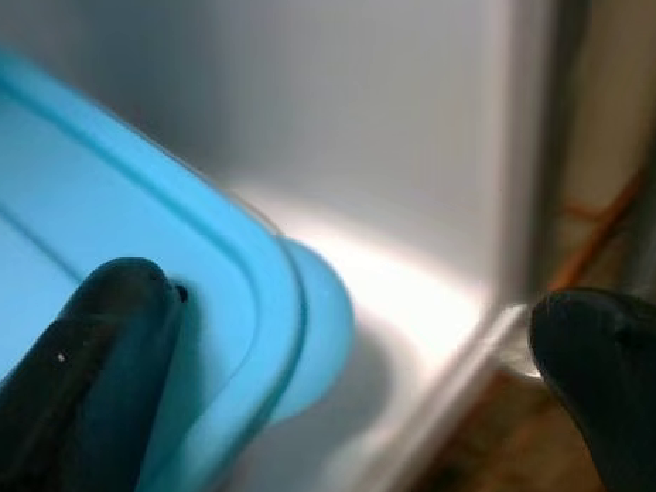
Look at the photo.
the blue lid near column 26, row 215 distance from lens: 5.2 inches
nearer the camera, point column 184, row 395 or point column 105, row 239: point column 184, row 395
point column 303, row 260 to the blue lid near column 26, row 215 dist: 2.7 inches
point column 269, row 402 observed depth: 3.8 inches
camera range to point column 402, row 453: 6.4 inches
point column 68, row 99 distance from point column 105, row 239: 1.9 inches
